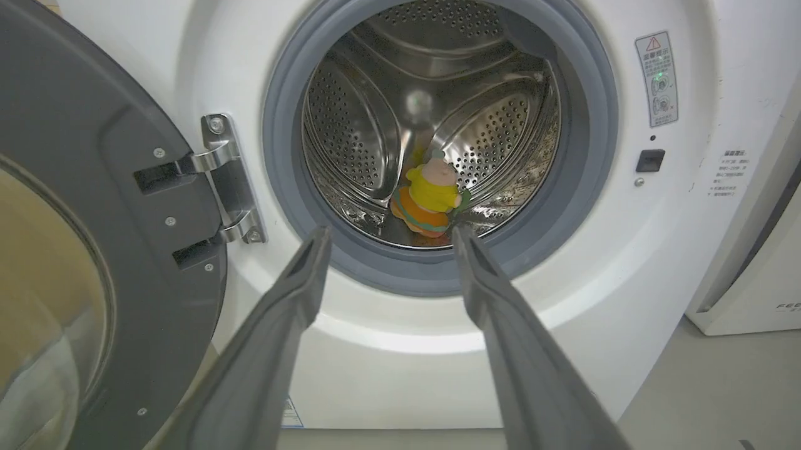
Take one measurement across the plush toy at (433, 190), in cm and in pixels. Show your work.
True span ≈ 15.4 cm
Edges: (408, 227), (451, 167)
Span in the image = √((451 - 408)² + (227 - 167)²) = 74 px
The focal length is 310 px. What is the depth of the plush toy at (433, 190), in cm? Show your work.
Depth = focal length × true span / span in the image = 310 × 15.4 / 74 = 64.5 cm
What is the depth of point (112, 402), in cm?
26.5
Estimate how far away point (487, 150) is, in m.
0.681
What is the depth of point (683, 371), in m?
0.576
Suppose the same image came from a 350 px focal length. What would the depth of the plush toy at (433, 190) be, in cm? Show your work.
Depth = focal length × true span / span in the image = 350 × 15.4 / 74 = 72.8 cm
